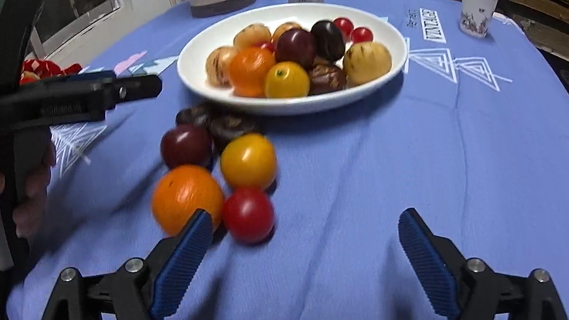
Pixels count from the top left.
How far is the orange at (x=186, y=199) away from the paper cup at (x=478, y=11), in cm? 47.4 cm
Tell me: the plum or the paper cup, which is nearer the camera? the plum
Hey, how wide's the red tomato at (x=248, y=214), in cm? 3.0 cm
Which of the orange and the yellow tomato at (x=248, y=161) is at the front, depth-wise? the orange
